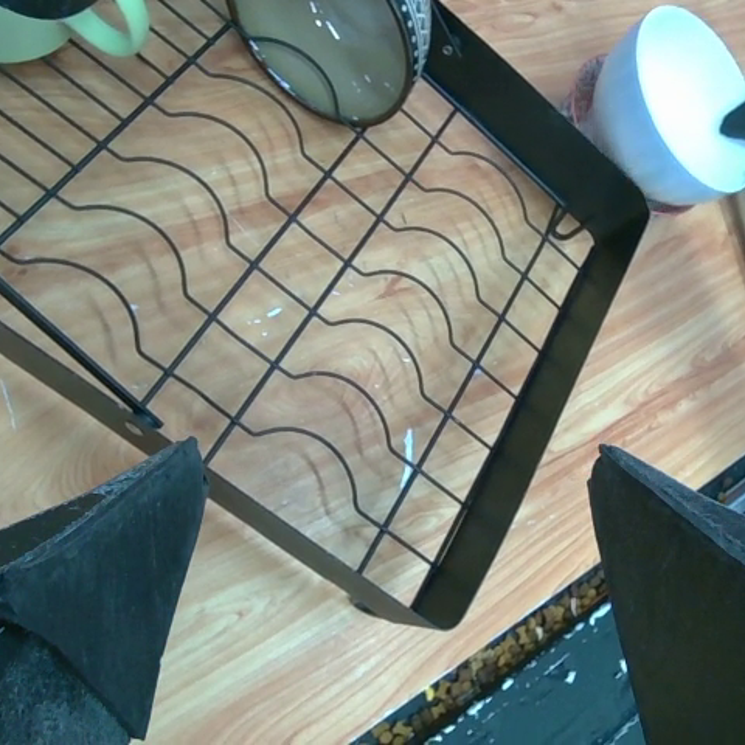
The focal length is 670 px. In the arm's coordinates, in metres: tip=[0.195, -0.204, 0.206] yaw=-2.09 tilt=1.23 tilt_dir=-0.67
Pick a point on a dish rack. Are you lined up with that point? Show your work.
Dish rack: pixel (301, 291)
Spot straight below the gripper: (258, 517)
Error right in the picture ≈ 0.027 m
Error up in the picture ≈ 0.128 m
Picture right, in the arm's axes = (cos(yaw), sin(yaw)) = (cos(-2.09), sin(-2.09)) = (-0.496, -0.868)
Picture up, in the arm's axes = (-sin(yaw), cos(yaw)) = (0.868, -0.496)
Move = error right × picture right + error up × picture up = 0.027 × (-0.496, -0.868) + 0.128 × (0.868, -0.496) = (0.098, -0.087) m
Goal = tip + move = (0.195, -0.204) + (0.098, -0.087) = (0.293, -0.291) m
Length of the move = √(0.098² + (-0.087)²) = 0.131 m
Lined up (within 0.02 m)? 0.131 ≥ 0.02, so no
